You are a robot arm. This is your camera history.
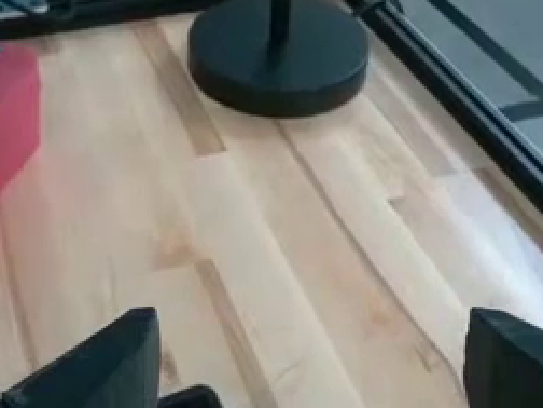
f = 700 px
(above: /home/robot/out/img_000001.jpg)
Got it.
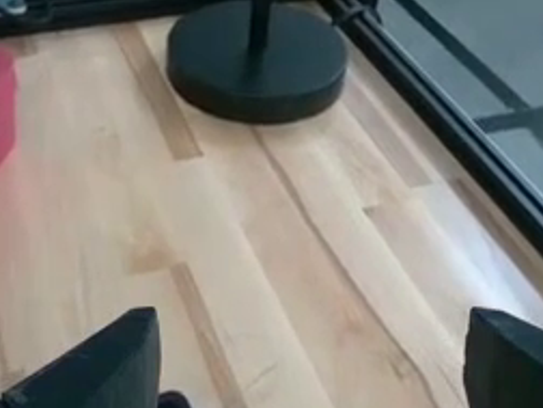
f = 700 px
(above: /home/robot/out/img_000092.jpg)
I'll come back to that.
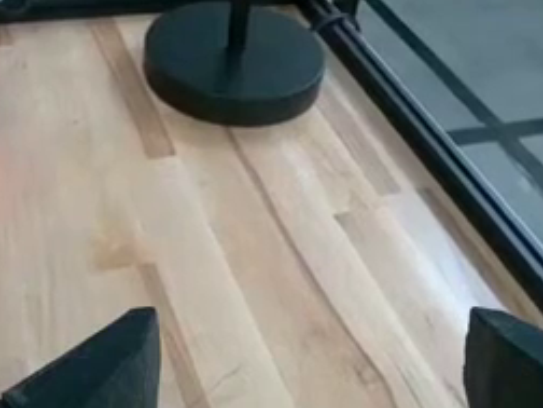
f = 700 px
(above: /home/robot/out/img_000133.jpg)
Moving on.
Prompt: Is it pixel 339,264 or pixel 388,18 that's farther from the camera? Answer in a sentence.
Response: Pixel 388,18 is more distant.

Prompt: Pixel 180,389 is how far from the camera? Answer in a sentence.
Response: Its depth is about 15 in.

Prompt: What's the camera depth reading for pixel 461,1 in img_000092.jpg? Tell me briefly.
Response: Depth: 109 in.

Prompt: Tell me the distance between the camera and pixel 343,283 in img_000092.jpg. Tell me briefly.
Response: 18 in, roughly.

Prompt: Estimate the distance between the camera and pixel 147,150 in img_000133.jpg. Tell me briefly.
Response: Close to 21 in.

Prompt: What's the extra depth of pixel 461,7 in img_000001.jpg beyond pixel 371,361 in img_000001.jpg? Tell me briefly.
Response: About 87 in.

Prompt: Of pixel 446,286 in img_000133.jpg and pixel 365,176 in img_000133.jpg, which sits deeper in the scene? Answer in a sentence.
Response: That's pixel 365,176 in img_000133.jpg.

